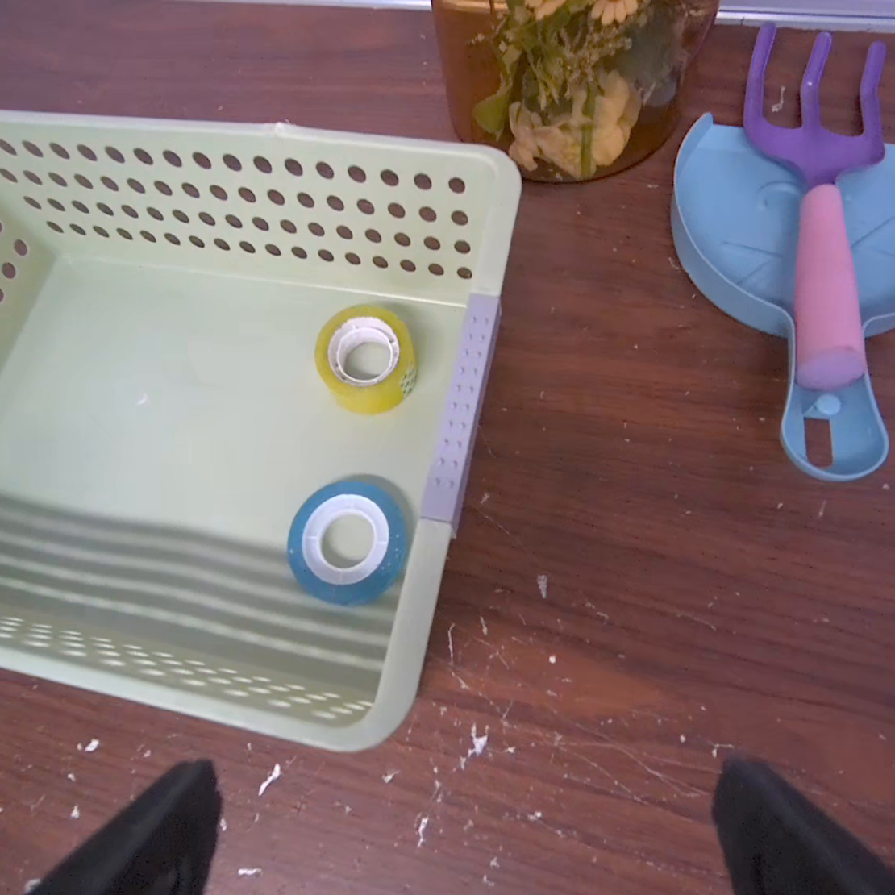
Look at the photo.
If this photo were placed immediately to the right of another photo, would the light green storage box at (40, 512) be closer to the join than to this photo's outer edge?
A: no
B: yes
B
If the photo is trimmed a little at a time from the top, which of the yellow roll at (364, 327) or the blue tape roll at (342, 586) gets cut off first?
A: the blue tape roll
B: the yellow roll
B
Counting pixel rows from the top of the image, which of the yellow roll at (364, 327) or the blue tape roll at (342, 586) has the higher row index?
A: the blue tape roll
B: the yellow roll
A
